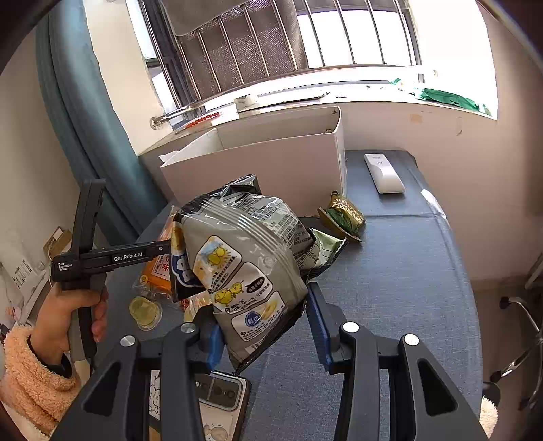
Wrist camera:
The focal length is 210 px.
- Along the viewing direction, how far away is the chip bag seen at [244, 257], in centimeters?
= 8.5
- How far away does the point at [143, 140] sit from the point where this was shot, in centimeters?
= 71.9
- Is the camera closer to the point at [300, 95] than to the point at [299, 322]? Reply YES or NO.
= NO
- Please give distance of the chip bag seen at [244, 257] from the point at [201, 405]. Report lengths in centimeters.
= 16.1
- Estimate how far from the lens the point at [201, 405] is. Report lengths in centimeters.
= 13.4
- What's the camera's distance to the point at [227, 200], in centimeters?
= 10.3
